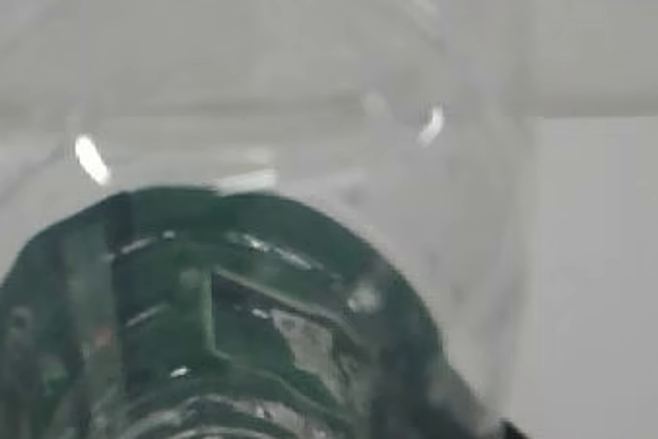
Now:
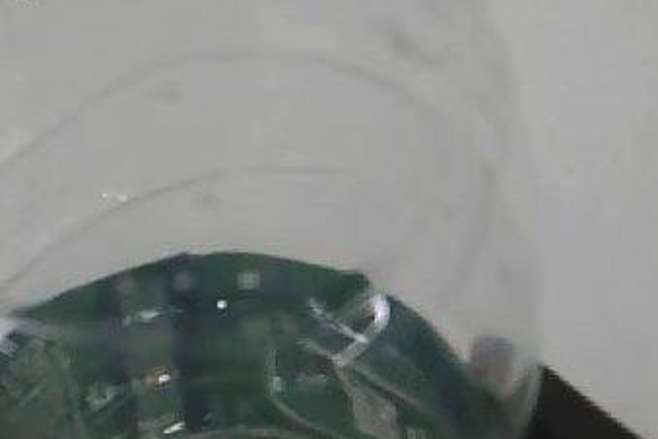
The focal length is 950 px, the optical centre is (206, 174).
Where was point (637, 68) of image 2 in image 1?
[569, 211]
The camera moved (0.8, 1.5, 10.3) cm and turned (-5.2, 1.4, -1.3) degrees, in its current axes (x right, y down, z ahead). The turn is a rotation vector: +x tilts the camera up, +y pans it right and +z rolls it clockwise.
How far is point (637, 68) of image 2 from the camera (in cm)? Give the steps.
In image 1: (569, 211)
Lens distortion: small
Without the rotation = (569, 211) rotated by (5.2, -1.4, 1.3) degrees = (543, 133)
Disparity in x = 543 − 637 = -94 px
Pixels from centre = 543 − 206 = 337 px
Depth = (focal length × move right − pixels from centre × move ahead) ÷ disparity = (950 × 0.8 − 337 × 10.3) ÷ (-94) = (760 − 3471.1) ÷ (-94) = -2711.1 ÷ (-94) = 28.8 cm
